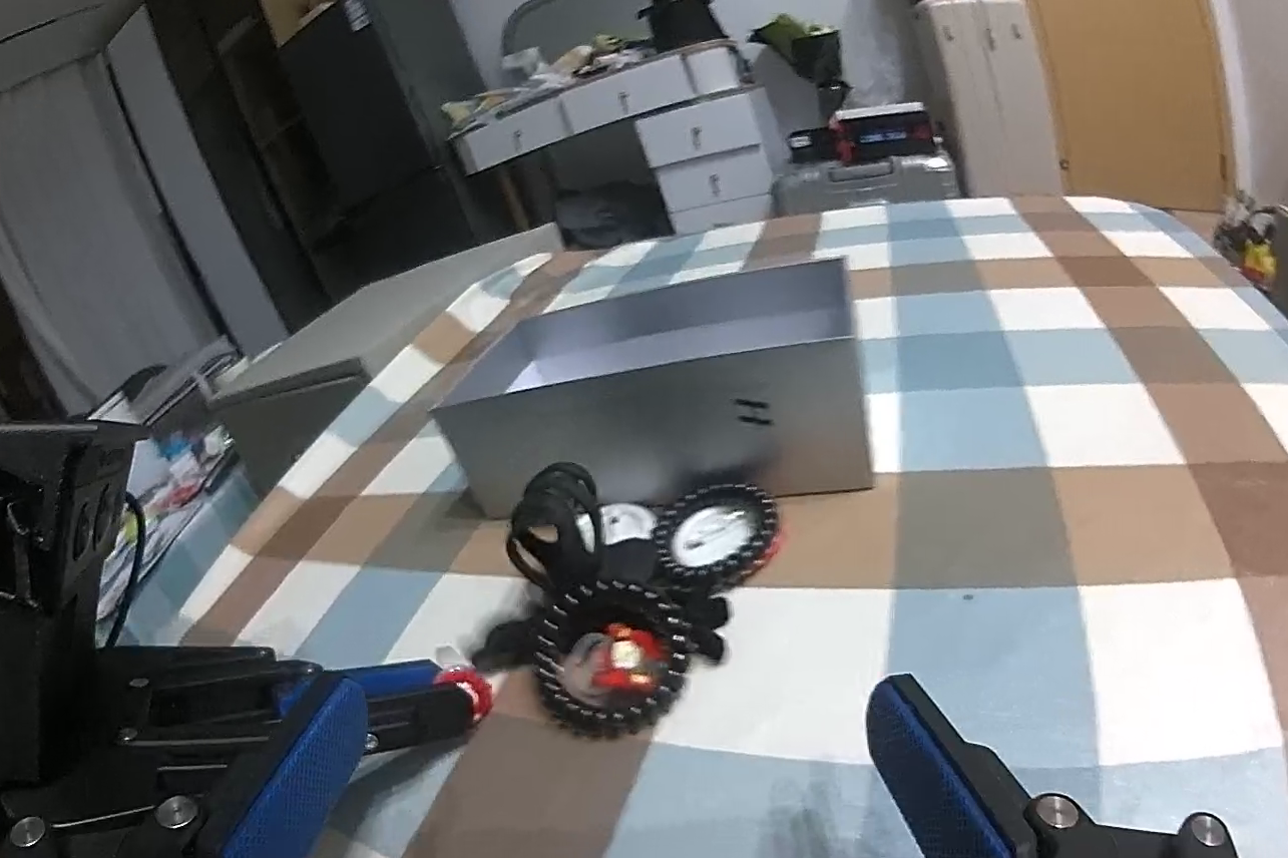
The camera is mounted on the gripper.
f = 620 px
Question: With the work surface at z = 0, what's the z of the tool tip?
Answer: 5 cm

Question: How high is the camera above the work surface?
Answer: 15 cm

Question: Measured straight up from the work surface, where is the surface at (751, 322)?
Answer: 4 cm

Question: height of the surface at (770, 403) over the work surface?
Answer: 4 cm

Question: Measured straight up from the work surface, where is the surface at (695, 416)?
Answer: 4 cm

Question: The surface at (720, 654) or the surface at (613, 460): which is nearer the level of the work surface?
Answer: The surface at (720, 654)

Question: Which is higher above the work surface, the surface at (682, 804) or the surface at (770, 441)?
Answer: The surface at (770, 441)

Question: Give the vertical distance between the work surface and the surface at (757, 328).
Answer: 3 cm

